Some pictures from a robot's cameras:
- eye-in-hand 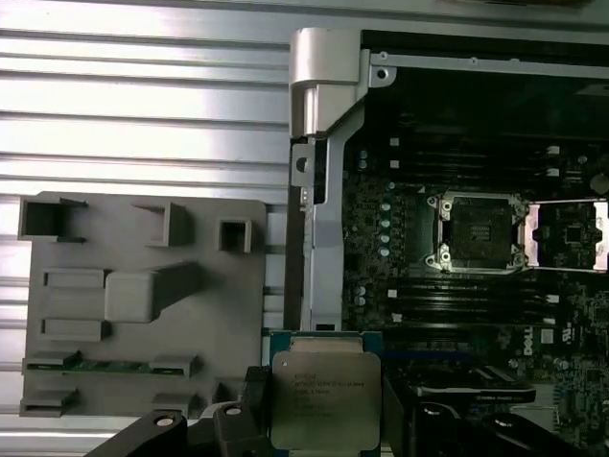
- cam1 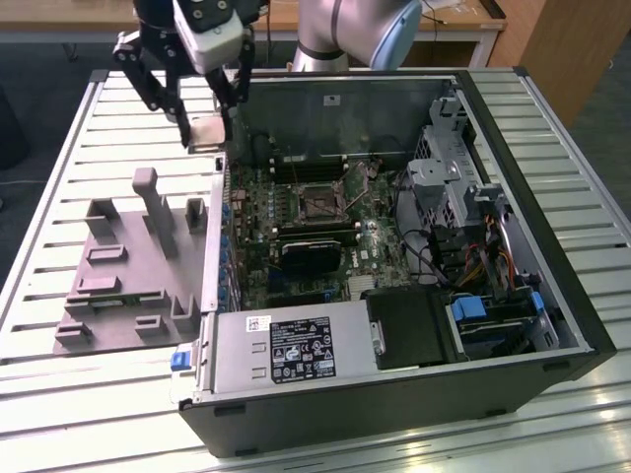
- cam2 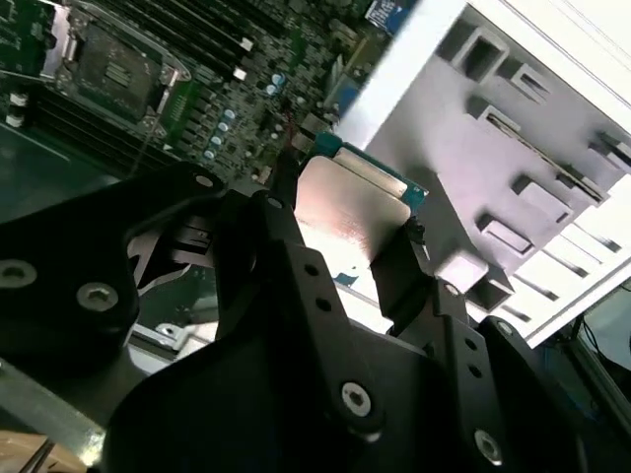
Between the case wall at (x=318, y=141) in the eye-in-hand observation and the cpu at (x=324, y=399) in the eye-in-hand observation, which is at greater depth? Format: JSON {"result": "case wall"}
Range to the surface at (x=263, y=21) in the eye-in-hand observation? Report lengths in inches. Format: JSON {"result_in": 14.8}
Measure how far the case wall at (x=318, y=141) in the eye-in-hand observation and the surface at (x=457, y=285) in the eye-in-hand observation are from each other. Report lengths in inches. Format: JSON {"result_in": 8.5}
